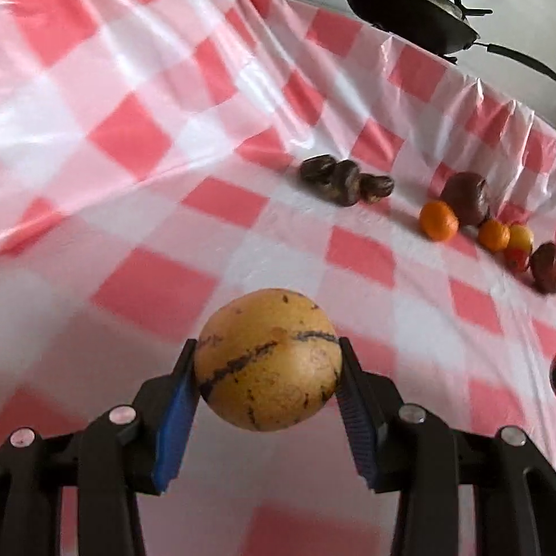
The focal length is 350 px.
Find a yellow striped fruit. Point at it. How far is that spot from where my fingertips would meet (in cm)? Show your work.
Where the fingertips would meet: at (269, 355), depth ≈ 13.1 cm
Yellow striped fruit: at (268, 358), depth ≈ 8.9 cm
Ahead = object depth - fingertip depth = 8.9 - 13.1 = -4.2 cm
Right of the fingertips ≈ 0.0 cm
Down from the fingertips ≈ -1.0 cm
Distance = sqrt(ahead^2 + right^2 + down^2) = sqrt((-4.2)^2 + 0.0^2 + (-1.0)^2) = 4.3 cm
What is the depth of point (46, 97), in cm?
16.3
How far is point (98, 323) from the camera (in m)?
0.156
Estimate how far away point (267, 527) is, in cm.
10.8
